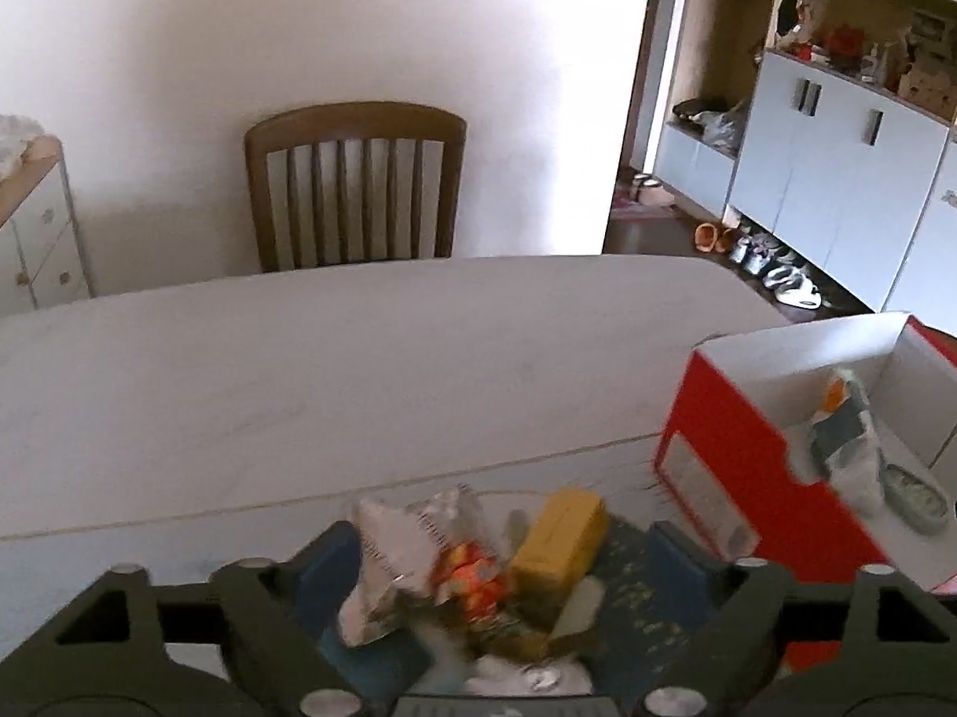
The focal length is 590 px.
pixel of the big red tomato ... not in this picture
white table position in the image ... (275, 371)
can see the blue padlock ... no
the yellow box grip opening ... 1.6 inches
